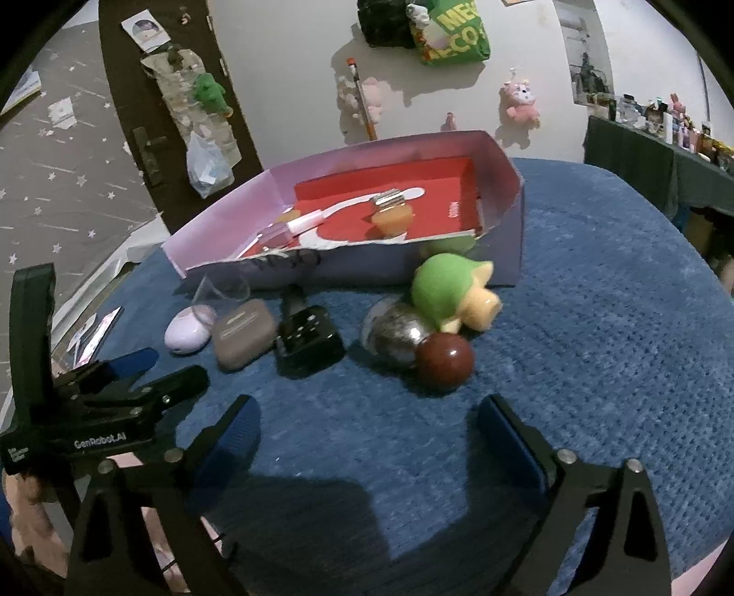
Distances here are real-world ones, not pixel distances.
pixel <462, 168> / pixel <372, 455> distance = 32.5 centimetres
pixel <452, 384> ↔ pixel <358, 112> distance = 136.5 centimetres
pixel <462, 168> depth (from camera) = 29.6 centimetres
